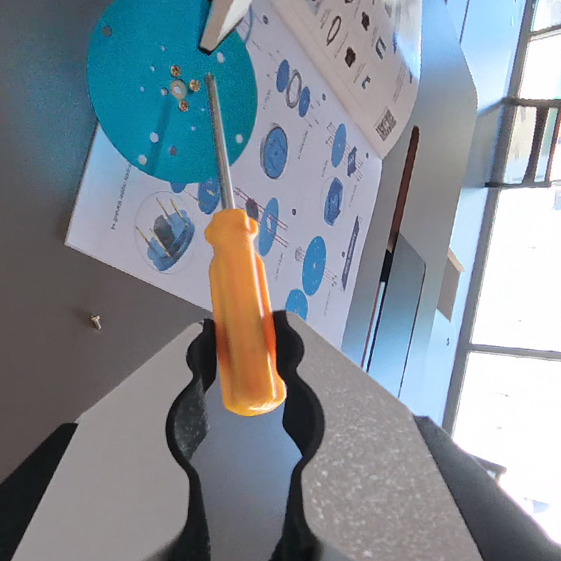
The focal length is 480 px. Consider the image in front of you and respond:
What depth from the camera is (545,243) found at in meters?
3.586

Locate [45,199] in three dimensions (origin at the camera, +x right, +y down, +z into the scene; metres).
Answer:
(-0.111, -0.035, 0.232)

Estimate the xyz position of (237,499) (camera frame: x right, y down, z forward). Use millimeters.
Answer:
(-33, 168, 342)

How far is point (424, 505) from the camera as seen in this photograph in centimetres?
7.3

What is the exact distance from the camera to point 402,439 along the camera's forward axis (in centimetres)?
8.7

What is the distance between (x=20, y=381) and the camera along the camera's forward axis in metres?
0.217

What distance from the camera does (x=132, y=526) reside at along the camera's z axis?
6.6 cm

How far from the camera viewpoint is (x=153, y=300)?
282mm

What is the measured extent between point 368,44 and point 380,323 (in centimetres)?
25.4

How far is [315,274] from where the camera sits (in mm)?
422

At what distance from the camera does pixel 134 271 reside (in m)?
0.272

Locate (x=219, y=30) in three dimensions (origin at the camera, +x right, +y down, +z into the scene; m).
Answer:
(-0.028, -0.106, 0.237)

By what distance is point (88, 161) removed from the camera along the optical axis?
0.251 meters
